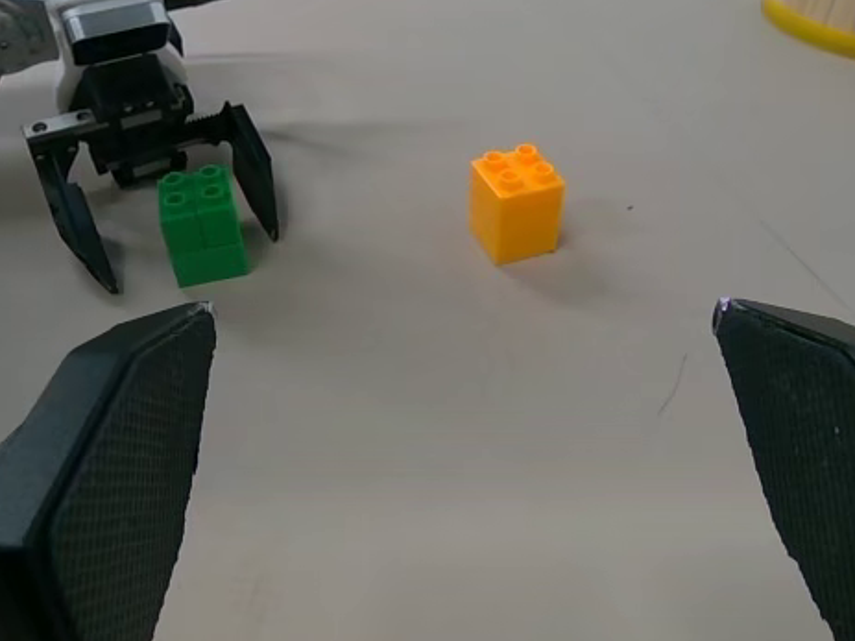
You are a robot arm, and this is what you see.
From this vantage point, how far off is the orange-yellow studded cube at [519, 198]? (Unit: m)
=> 0.309 m
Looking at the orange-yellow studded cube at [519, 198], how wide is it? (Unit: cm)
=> 4.2 cm
